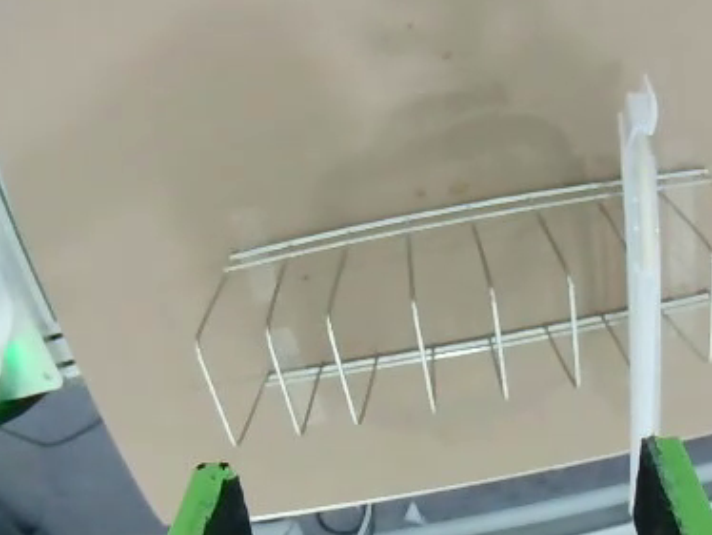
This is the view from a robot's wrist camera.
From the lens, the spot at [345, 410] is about 47.0 cm away.
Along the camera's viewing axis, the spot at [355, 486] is 49.5 cm out.
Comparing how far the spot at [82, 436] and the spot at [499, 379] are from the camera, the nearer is the spot at [499, 379].
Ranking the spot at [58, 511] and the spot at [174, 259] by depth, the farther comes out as the spot at [58, 511].
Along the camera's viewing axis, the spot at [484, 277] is 42.2 cm out.
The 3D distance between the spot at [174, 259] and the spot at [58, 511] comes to 174.1 cm.
